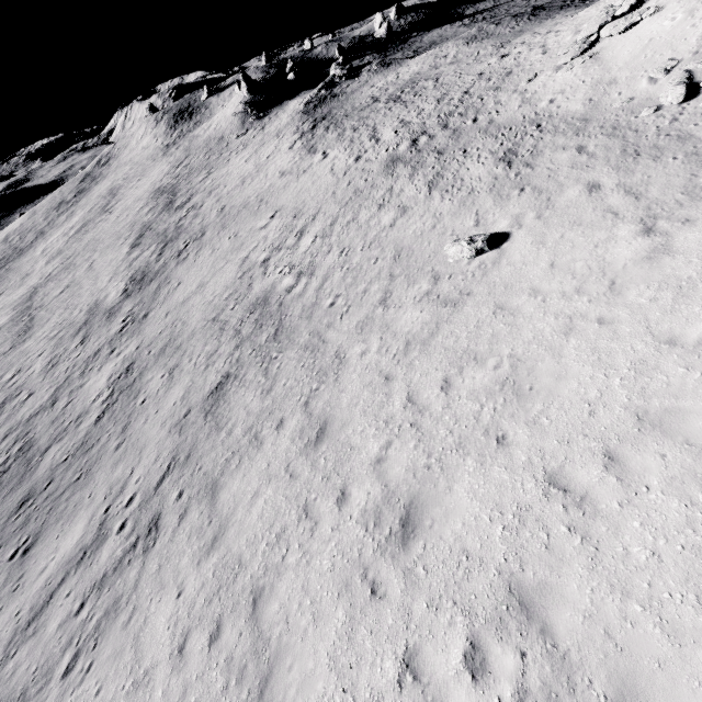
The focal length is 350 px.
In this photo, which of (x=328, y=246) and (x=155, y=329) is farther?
(x=155, y=329)

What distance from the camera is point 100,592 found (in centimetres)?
1059

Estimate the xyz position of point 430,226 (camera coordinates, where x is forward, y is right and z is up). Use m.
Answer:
(16.38, 3.71, 5.81)

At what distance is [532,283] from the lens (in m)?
11.1

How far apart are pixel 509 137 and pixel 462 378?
1504 centimetres

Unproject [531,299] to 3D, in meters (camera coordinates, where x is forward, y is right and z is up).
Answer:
(10.66, 5.48, 1.55)

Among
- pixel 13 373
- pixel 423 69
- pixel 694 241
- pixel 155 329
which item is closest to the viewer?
pixel 694 241

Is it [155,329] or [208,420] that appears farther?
[155,329]

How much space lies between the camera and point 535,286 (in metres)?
11.0

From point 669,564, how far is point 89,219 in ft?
225

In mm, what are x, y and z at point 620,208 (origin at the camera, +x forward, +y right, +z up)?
(11352, 8709, 4594)

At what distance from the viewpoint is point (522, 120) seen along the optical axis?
60.2ft

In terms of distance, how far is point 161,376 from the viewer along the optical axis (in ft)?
59.5

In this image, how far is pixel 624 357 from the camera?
796cm

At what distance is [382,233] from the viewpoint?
1806 centimetres

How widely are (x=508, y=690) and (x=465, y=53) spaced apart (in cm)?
4432

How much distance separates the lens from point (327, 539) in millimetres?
8484

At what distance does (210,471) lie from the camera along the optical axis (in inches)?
487

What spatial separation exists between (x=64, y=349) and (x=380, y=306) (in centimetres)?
2380

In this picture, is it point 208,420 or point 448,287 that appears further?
point 208,420

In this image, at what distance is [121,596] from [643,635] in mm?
12390

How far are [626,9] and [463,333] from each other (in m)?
21.1

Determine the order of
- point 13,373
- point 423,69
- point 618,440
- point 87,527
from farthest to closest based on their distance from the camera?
1. point 423,69
2. point 13,373
3. point 87,527
4. point 618,440
